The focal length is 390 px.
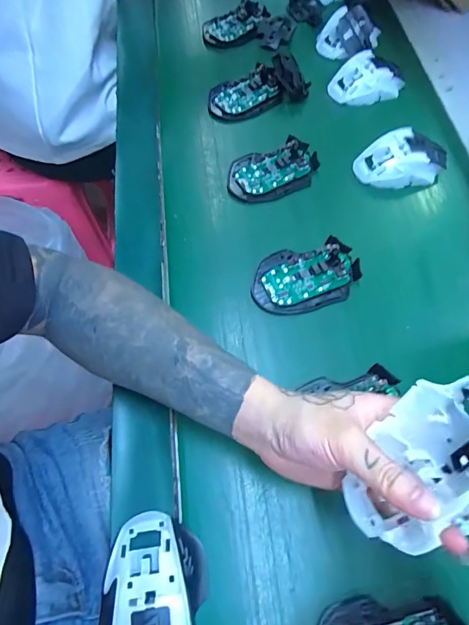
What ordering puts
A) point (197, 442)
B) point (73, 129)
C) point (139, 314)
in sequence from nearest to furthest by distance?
1. point (139, 314)
2. point (197, 442)
3. point (73, 129)

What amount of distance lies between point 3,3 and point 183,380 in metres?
0.594

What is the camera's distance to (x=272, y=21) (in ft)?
2.020

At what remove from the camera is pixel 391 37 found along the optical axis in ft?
2.039

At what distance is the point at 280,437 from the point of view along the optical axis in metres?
0.260

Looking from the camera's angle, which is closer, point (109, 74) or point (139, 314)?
point (139, 314)

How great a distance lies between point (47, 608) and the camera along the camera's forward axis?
360 mm

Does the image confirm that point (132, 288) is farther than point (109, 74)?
No

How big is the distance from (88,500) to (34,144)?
601mm

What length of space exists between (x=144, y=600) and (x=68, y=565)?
0.184m

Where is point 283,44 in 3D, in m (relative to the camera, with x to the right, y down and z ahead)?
(0.075, -0.410, 0.604)

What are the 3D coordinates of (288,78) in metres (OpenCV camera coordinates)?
(0.075, -0.327, 0.552)

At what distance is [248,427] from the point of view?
0.281 m

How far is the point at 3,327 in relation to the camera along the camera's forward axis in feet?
0.956

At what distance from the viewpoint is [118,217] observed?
52.1cm

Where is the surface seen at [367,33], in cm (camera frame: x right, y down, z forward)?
(20.0, -41.9, 59.4)

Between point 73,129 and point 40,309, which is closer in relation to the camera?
point 40,309

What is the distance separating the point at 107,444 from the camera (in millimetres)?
486

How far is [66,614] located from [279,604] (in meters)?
0.214

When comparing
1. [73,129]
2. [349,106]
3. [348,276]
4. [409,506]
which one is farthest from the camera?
[73,129]

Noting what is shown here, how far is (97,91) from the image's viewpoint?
0.669m

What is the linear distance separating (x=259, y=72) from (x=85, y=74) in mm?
288

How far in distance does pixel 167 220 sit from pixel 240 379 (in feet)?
0.857
